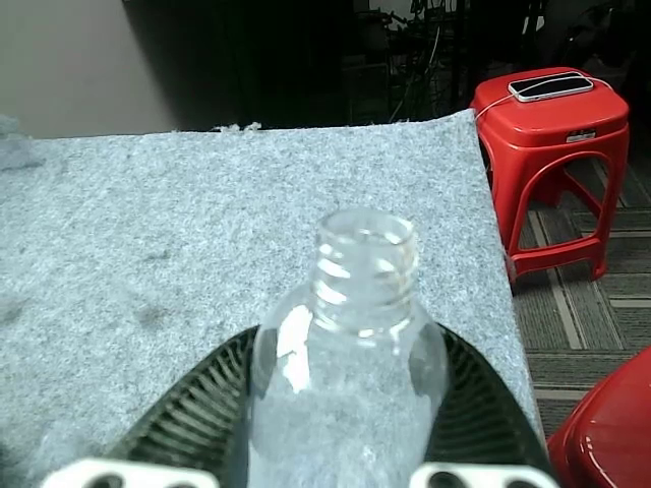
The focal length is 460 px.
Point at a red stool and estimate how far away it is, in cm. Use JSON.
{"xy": [554, 113], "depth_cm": 97.3}
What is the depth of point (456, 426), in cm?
9.1
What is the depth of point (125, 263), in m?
0.295
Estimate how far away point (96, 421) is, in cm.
21.8
